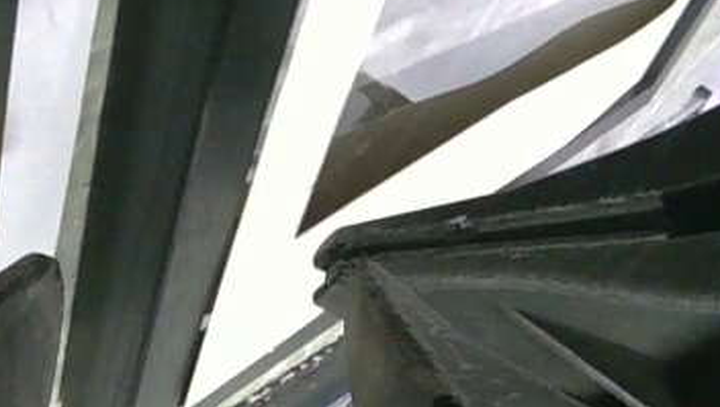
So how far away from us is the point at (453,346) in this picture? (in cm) about 10.6 cm
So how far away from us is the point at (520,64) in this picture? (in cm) about 34.8 cm
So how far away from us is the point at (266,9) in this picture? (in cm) about 14.8 cm
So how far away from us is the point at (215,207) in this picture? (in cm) about 17.9 cm
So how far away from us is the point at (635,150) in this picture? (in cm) about 18.5 cm
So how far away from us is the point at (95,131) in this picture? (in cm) about 17.0 cm
